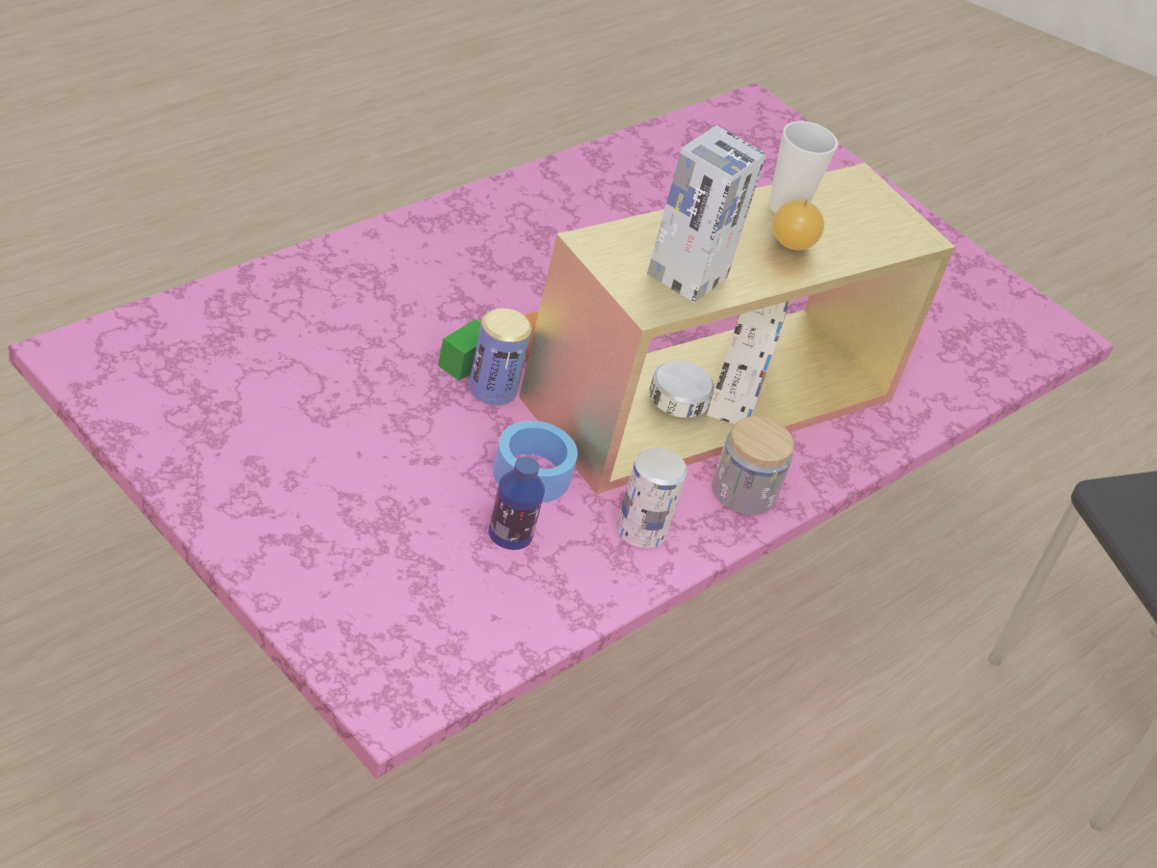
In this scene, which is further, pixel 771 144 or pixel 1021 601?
pixel 1021 601

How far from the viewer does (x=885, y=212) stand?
2500 millimetres

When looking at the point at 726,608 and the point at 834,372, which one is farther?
the point at 726,608

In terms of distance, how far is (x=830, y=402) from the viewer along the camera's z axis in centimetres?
260.2

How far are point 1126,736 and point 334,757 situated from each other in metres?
1.475

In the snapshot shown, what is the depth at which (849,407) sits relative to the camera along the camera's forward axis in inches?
102.67

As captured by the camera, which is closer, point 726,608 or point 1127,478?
point 1127,478

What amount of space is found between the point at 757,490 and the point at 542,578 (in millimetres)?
315

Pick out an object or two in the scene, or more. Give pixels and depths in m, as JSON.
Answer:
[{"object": "can", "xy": [499, 357], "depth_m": 2.424}, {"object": "jar", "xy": [753, 466], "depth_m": 2.368}]

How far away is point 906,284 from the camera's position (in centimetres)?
254.5

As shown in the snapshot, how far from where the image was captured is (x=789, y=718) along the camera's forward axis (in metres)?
3.330

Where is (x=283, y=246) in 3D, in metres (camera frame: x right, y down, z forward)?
(-0.639, -0.407, 4.026)

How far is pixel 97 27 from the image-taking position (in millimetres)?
4498

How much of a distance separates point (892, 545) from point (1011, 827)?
671 mm

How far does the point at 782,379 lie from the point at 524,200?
0.515 metres

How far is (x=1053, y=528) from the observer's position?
12.597 ft

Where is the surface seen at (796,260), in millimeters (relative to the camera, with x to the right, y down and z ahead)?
(280, -222, 2380)

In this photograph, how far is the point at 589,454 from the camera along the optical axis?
7.844ft
